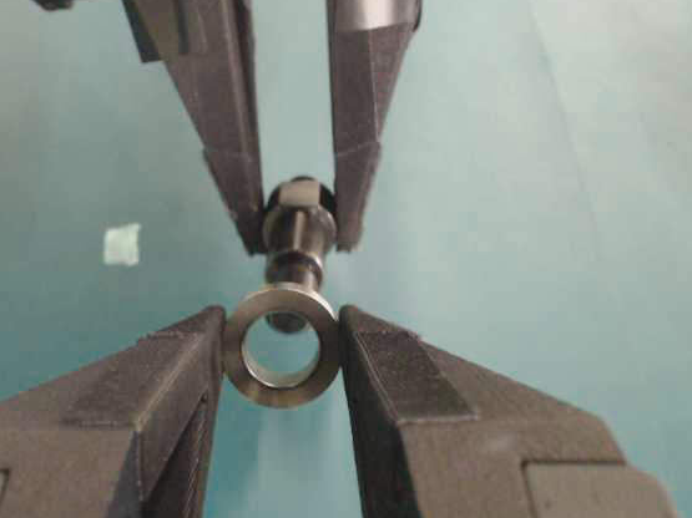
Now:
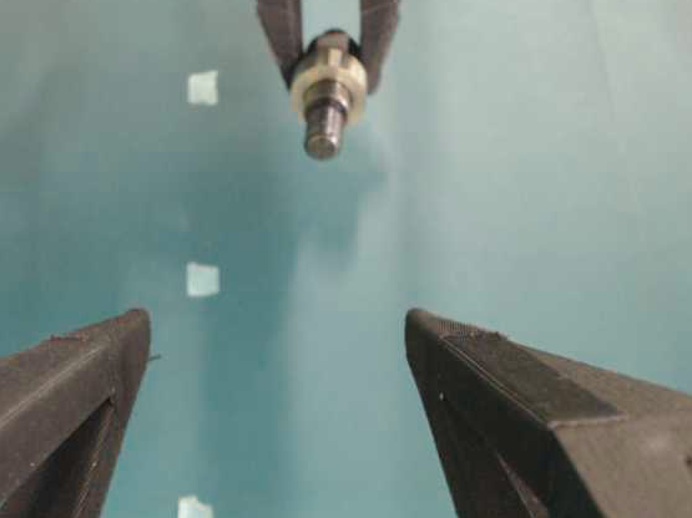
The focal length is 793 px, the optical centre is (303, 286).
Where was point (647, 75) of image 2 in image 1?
[656, 208]
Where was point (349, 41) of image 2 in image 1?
[320, 189]
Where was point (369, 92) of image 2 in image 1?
[347, 249]
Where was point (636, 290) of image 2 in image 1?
[674, 470]
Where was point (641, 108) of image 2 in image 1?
[654, 247]
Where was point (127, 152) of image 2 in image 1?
[52, 316]
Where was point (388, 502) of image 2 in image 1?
out of view
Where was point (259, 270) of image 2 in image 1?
[214, 463]
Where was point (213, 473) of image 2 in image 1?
out of view
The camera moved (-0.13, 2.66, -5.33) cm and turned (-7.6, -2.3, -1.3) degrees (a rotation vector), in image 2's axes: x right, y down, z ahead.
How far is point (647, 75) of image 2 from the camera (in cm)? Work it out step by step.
In image 1: (656, 208)
Lens distortion: small
Without the rotation = (656, 208) rotated by (7.6, 2.3, 1.3) degrees = (706, 106)
Shift in x = 706 - 647 = 59 px
Pixels from centre = 706 - 303 = 403 px
Depth = (focal length * move right - pixels from centre * move ahead) / shift = (793 * (-0.13) - 403 * (-5.33)) / 59 = (-103.09 - (-2147.99)) / 59 = 2044.9 / 59 = 34.7 cm
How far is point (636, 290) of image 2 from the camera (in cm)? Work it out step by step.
In image 1: (674, 470)
Lens distortion: small
Without the rotation = (674, 470) rotated by (7.6, 2.3, 1.3) degrees = (702, 373)
Shift in y = 373 - 290 = 83 px
Pixels from centre = 373 - 286 = 87 px
Depth = (focal length * move down - pixels from centre * move ahead) / shift = (793 * 2.66 - 87 * (-5.33)) / 83 = (2109.38 - (-463.71)) / 83 = 2573.09 / 83 = 31.0 cm
